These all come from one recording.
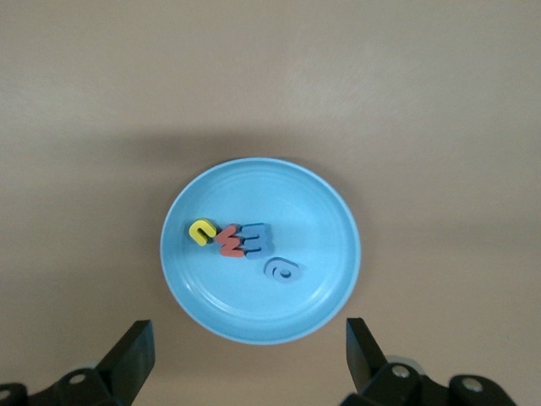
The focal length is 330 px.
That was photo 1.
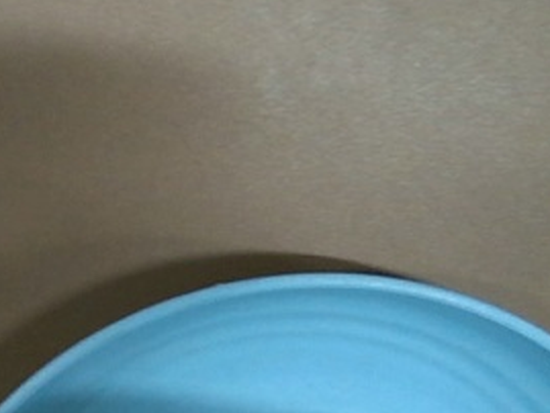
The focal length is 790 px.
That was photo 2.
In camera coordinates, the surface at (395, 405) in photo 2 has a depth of 20.1 cm.
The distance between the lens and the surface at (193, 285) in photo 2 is 19.2 cm.
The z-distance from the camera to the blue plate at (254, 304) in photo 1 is 35.5 cm.
